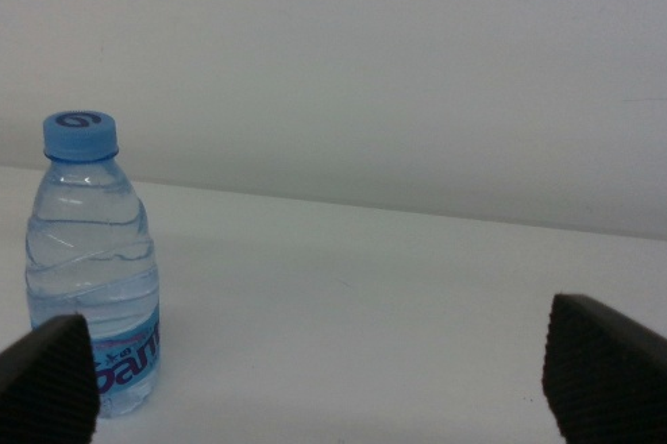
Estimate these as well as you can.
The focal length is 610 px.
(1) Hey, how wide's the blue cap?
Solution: 1.2 in.
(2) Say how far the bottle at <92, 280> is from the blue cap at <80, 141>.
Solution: 2.7 in.
